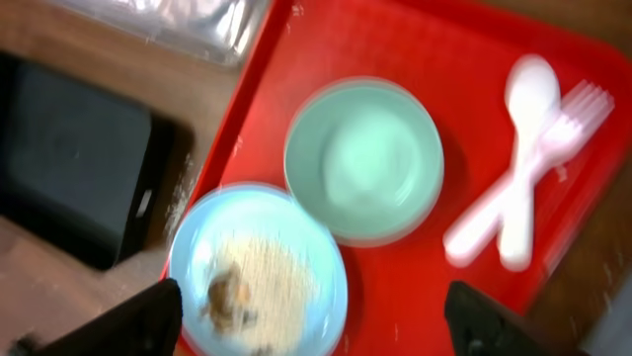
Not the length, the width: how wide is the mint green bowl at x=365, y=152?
About 13.9 centimetres.
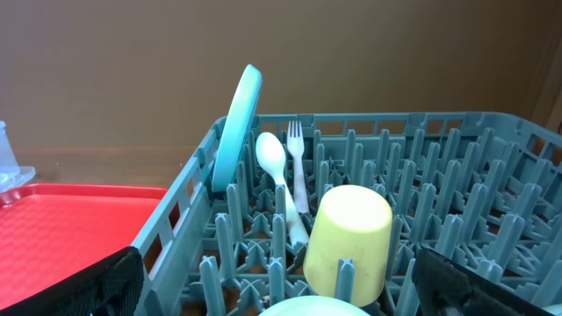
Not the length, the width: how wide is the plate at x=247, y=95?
About 2.6 centimetres.
